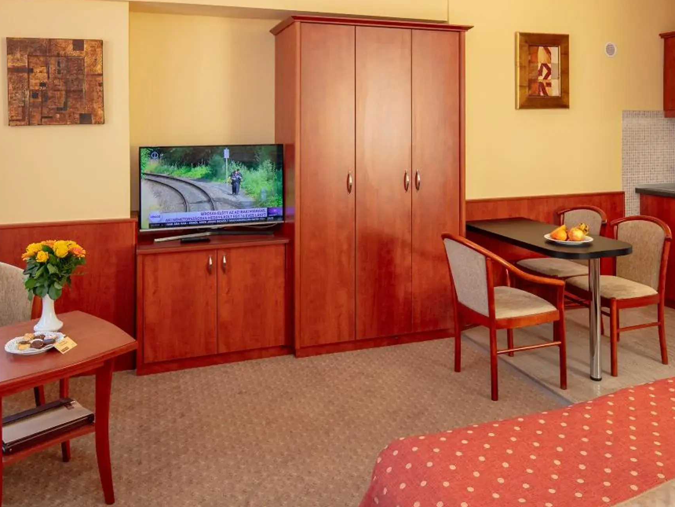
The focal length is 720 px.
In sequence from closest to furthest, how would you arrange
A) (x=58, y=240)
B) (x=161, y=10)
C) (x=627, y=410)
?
1. (x=627, y=410)
2. (x=58, y=240)
3. (x=161, y=10)

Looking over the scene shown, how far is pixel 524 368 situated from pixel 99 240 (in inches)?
102

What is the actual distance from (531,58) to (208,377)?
10.5ft

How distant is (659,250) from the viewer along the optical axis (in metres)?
4.37

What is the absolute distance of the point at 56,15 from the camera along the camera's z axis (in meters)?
4.07

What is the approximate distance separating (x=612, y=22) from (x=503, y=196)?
62.0 inches

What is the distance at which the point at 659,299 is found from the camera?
424 cm

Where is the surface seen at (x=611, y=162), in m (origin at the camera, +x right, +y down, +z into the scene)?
(2.13, -0.71, 5.61)

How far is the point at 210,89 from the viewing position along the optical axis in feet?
15.3

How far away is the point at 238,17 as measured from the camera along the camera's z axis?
15.4ft

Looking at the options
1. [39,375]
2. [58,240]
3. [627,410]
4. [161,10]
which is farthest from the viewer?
[161,10]

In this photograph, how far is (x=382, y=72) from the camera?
178 inches

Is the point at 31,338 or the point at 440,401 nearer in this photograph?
the point at 31,338

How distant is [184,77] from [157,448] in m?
2.42

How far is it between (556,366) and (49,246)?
2.91 m

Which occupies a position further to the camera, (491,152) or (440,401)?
(491,152)

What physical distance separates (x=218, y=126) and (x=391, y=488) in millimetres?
3412

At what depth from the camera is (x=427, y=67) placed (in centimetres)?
462

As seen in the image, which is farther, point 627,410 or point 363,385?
point 363,385

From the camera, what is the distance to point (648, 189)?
556 cm

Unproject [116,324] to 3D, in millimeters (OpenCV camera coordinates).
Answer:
(-1338, 430, 4386)

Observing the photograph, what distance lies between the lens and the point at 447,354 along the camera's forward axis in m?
4.54

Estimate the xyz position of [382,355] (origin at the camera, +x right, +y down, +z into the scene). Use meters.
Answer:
(0.29, 0.65, 4.55)
